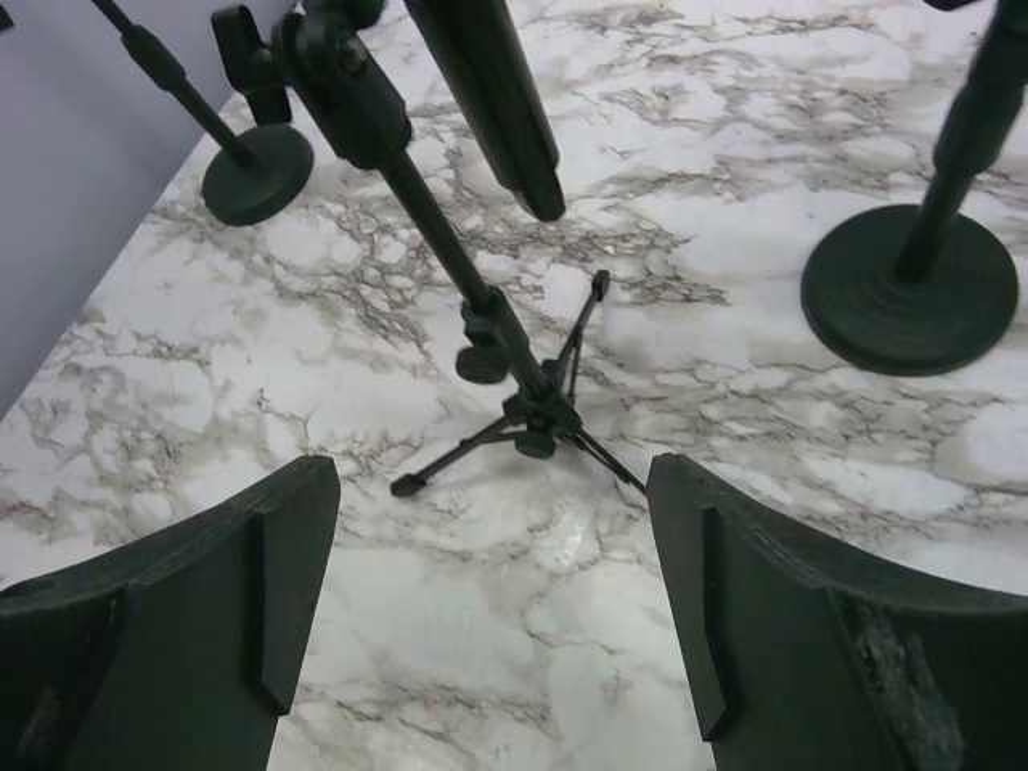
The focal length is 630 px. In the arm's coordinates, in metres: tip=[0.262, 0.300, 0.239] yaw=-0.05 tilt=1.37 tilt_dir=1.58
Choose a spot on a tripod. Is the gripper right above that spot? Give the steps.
Tripod: pixel (318, 55)
Going straight down, the gripper lands at: (625, 611)
Offset right in the picture ≈ -0.024 m
Offset up in the picture ≈ 0.085 m
Picture right, in the arm's axes = (cos(yaw), sin(yaw)) = (cos(-0.05), sin(-0.05)) = (0.999, -0.050)
Picture up, in the arm's axes = (-sin(yaw), cos(yaw)) = (0.050, 0.999)
Move = offset right × picture right + offset up × picture up = -0.024 × (0.999, -0.050) + 0.085 × (0.050, 0.999) = (-0.020, 0.086) m
Goal = tip + move = (0.262, 0.300) + (-0.020, 0.086) = (0.242, 0.386) m
Distance to move = √((-0.020)² + 0.086²) = 0.088 m
Lined up (within 0.02 m)? 0.088 ≥ 0.02, so no
